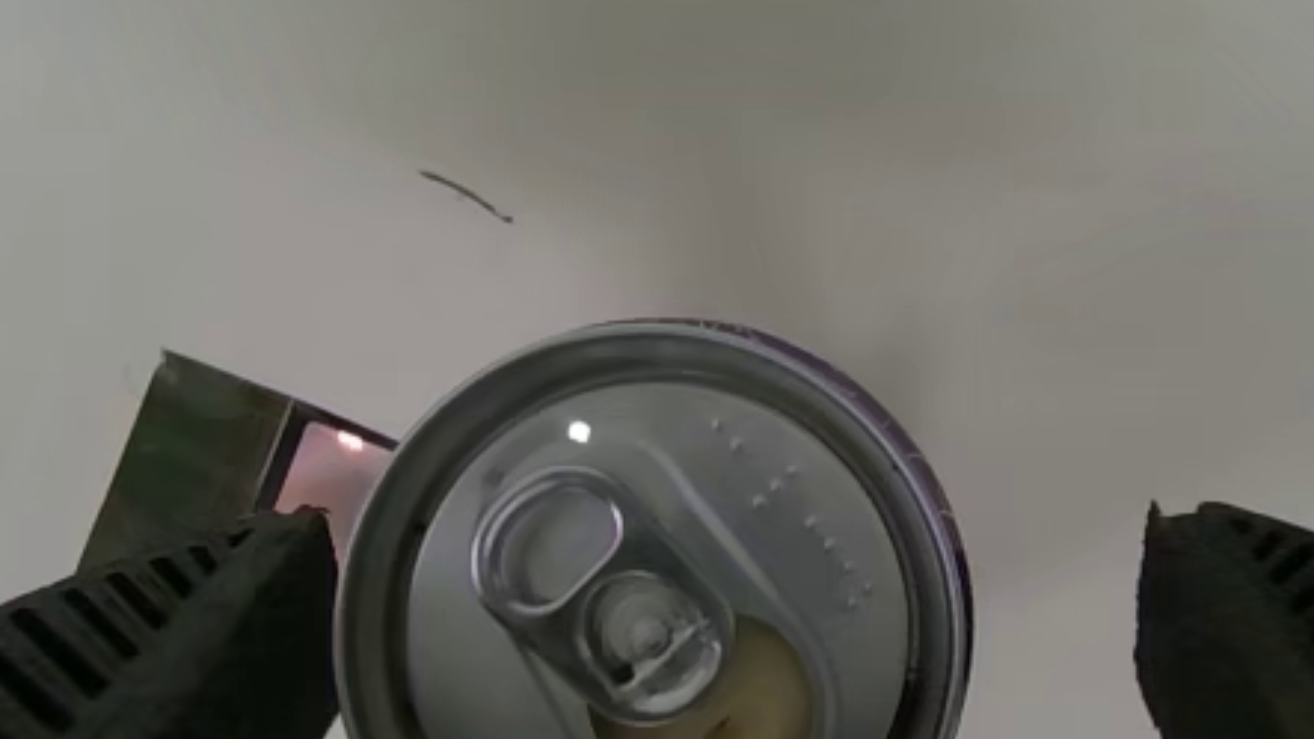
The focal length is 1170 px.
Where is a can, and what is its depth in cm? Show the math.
Pixel: (657, 592)
Endpoints: (336, 638), (968, 638)
Span in pixels = 968 - 336 = 632 px
Actual span ~ 6.1 cm
Depth = focal length * actual span / span in pixels = 1170 * 6.1 / 632 = 11.3 cm
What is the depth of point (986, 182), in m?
0.258
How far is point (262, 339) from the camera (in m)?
0.262
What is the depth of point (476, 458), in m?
0.110
